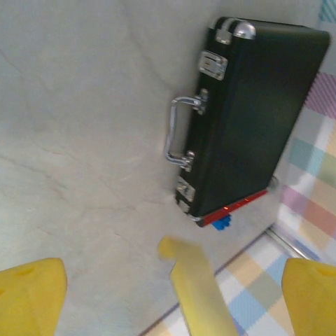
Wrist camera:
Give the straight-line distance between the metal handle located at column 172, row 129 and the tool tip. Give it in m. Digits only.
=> 0.307
